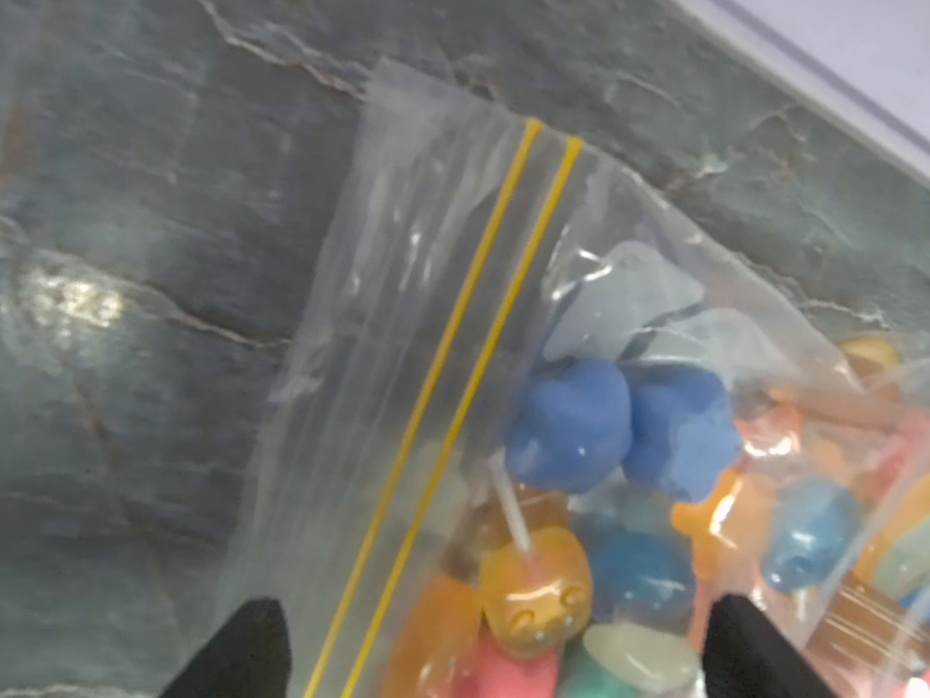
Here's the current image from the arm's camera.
TCP correction for the yellow zip strip located at column 533, row 125 (m) = right: 0.009, up: 0.063
fingertip plane to the yellow zip strip located at column 533, row 125 (m) = 0.039
the ziploc bag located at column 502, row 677 distance from fingertips (m) = 0.025
